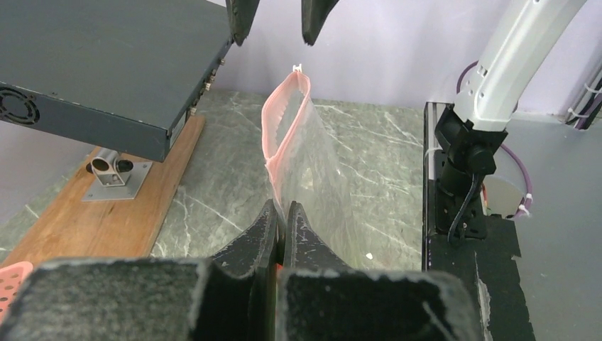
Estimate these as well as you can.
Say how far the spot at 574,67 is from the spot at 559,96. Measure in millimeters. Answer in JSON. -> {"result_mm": 62}
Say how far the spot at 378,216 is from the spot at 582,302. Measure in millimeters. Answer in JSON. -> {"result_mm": 268}
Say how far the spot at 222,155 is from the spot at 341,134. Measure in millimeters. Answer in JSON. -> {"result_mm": 258}
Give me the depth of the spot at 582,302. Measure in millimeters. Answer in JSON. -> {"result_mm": 376}
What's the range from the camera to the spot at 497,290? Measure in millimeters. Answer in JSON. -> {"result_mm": 391}
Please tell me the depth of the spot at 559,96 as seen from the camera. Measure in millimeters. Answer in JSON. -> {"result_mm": 646}
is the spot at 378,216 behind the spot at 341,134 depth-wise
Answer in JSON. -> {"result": false}
